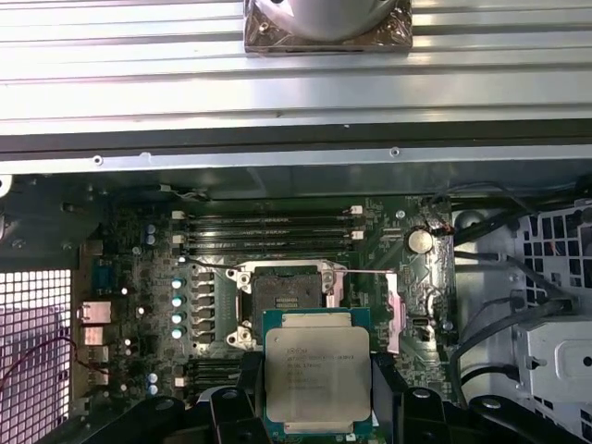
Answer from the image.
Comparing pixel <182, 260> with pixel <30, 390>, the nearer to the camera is pixel <30, 390>.
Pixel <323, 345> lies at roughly 5.9 in from the camera.
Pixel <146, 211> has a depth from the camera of 12.6 in.
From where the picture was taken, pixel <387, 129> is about 6.6 in away.
